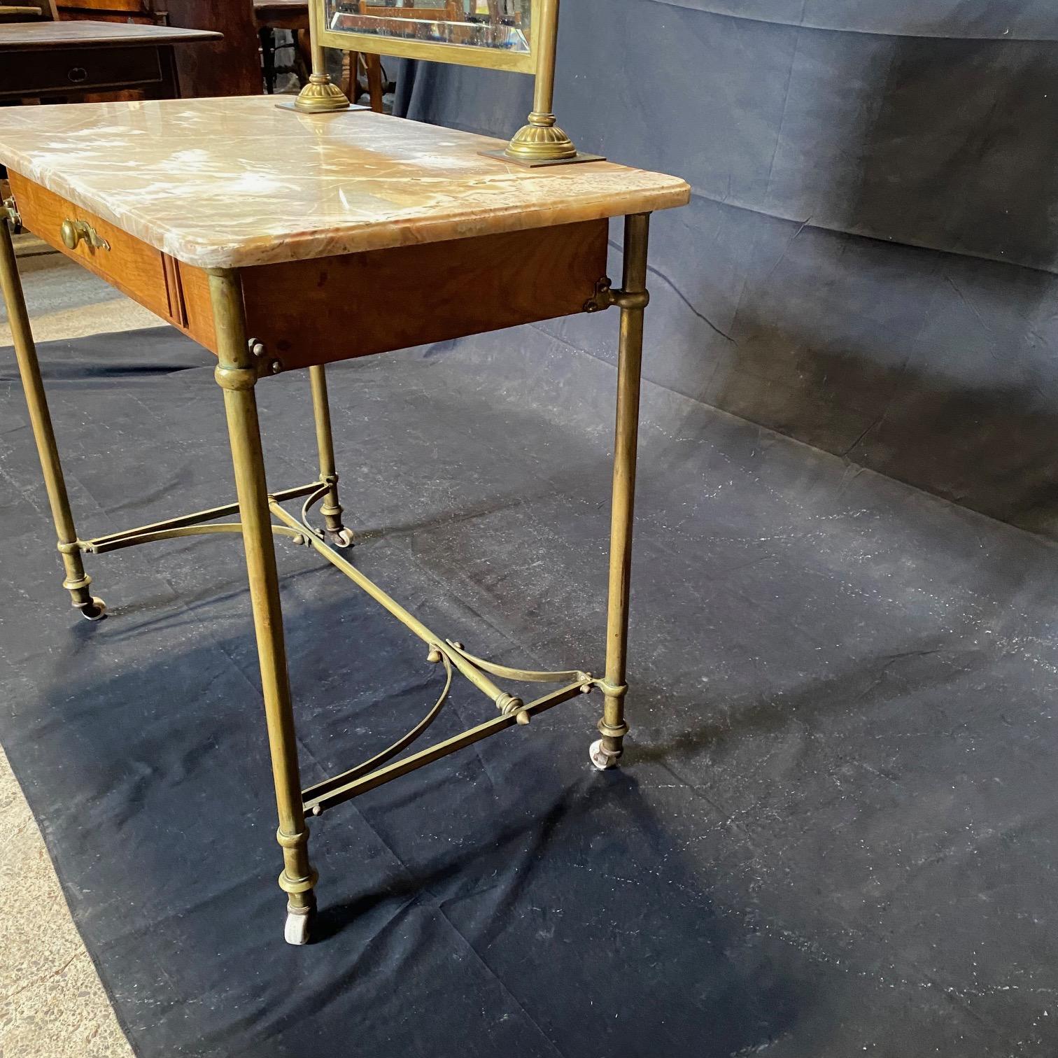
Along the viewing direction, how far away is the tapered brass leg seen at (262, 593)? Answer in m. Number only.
1.64
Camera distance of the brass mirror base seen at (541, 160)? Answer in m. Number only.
1.78
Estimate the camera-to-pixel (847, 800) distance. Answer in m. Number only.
2.02
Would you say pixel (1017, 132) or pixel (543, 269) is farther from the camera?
pixel (1017, 132)
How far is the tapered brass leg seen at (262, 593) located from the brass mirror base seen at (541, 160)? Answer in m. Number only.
0.58
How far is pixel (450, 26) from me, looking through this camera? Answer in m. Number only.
1.84
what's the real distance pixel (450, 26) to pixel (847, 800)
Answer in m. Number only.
1.07
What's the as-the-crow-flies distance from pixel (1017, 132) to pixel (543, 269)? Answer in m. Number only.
0.97
